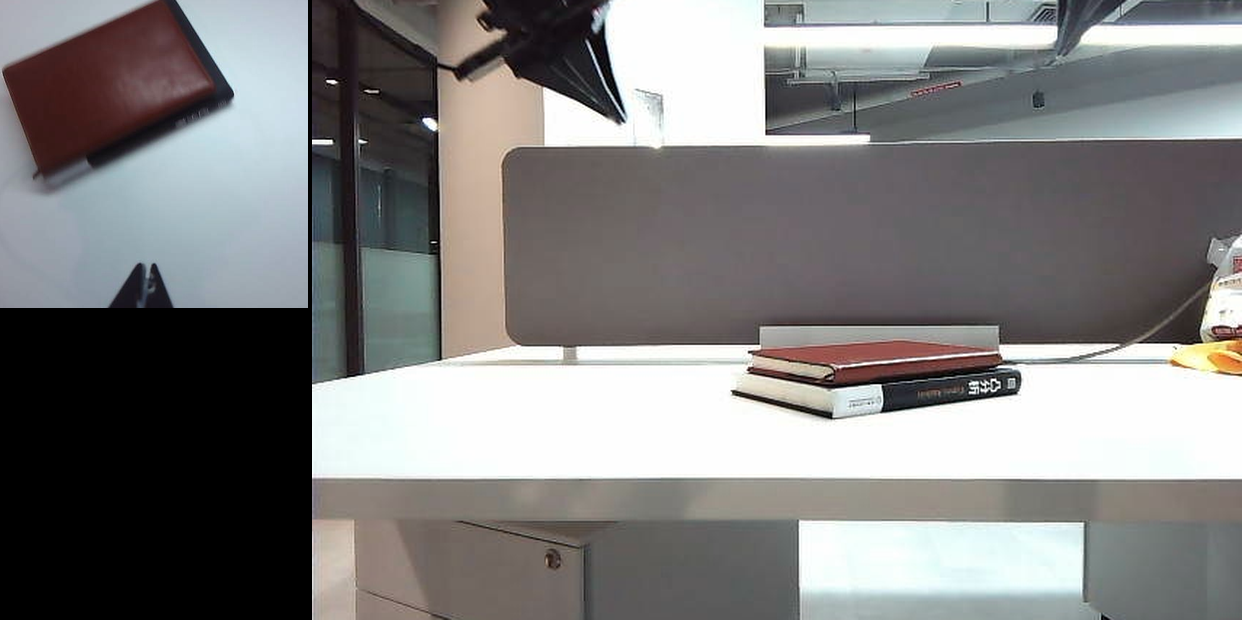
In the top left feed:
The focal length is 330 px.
Q: Quick one: depth of the red book at 109,83?
A: 39.2 cm.
Q: Edge to edge, how wide is the red book at 109,83?
A: 15.6 cm.
Q: What's the distance to the black book at 203,51 from the camera position?
A: 42.1 cm.
Q: how long is the red book at 109,83
A: 24.2 cm.
